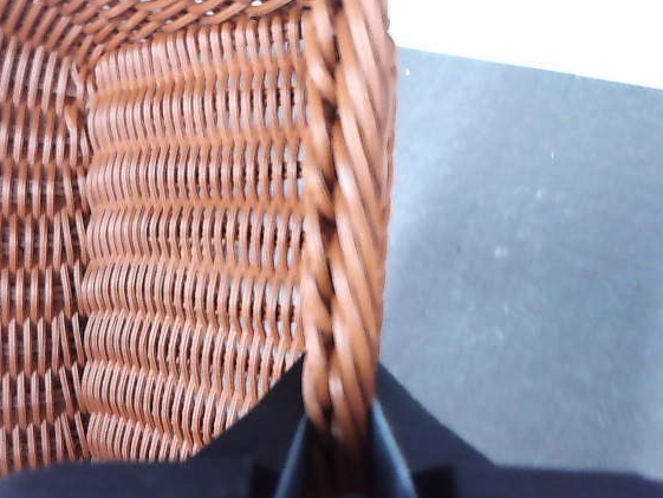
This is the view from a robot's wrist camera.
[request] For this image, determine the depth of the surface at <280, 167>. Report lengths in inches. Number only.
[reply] 7.5
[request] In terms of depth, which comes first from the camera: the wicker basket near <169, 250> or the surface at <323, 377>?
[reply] surface at <323, 377>
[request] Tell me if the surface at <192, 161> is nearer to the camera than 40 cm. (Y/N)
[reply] Y
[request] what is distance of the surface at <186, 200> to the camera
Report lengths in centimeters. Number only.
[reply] 21.3
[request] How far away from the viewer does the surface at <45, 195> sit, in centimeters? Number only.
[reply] 24.1
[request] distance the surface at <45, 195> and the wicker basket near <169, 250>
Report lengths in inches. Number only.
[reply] 2.8
